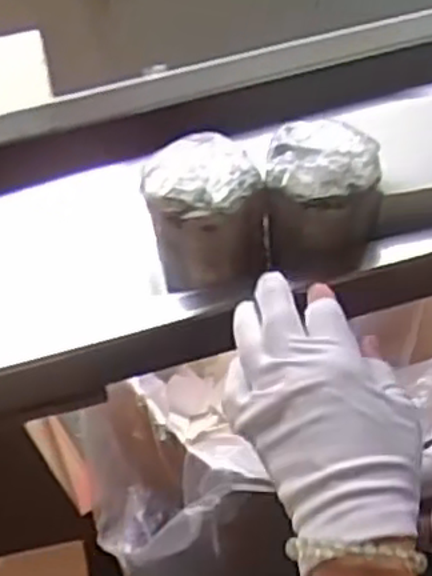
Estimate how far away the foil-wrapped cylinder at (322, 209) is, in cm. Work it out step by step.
Edges: (322, 119), (322, 279)
Physical size ≈ 12.4 cm
Size in the image = 279 − 119 = 160 px
Focal length ≈ 830 px
Depth = focal length × physical size ÷ size in the image = 830 × 12.4 ÷ 160 = 64.3 cm
